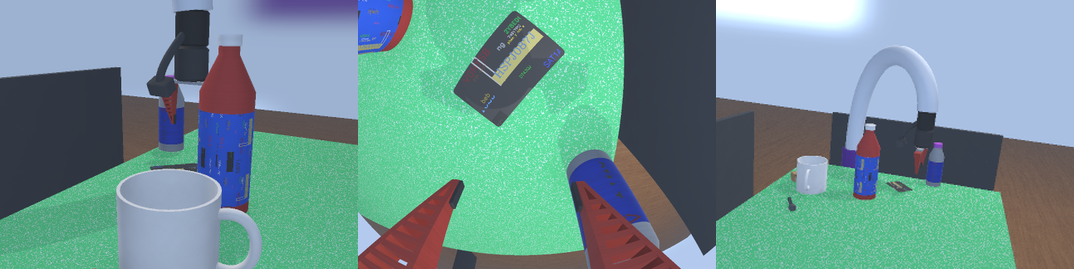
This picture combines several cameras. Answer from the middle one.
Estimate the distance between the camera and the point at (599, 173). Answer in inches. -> approx. 4.8 inches
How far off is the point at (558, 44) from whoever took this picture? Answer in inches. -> approx. 4.4 inches
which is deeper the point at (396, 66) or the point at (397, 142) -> the point at (397, 142)
